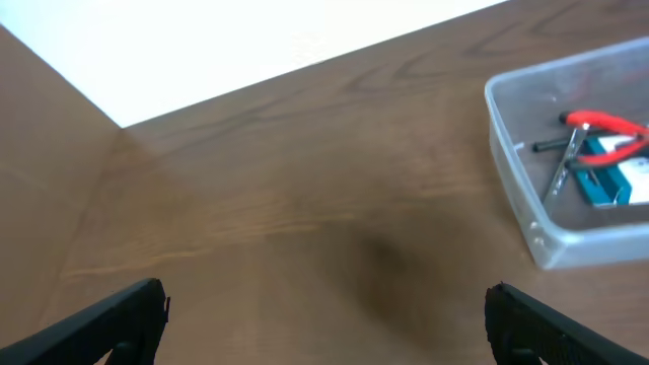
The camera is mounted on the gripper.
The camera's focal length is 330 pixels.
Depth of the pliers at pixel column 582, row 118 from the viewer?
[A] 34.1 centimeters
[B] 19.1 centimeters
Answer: [A] 34.1 centimeters
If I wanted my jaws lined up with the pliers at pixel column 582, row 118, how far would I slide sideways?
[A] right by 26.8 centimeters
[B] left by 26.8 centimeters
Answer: [A] right by 26.8 centimeters
